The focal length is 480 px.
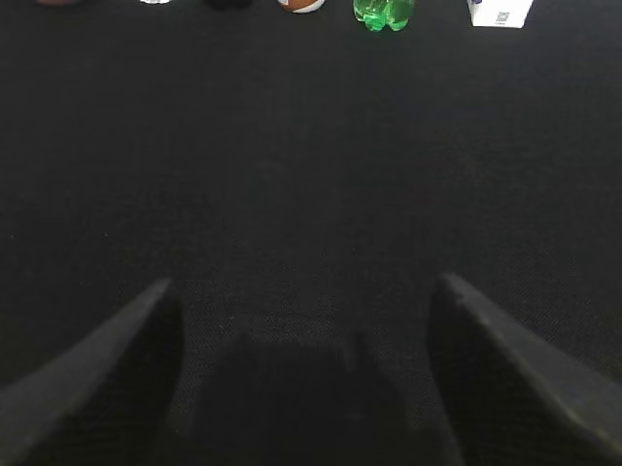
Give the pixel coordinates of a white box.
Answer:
(498, 13)

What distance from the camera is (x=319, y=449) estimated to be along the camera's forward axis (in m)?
0.175
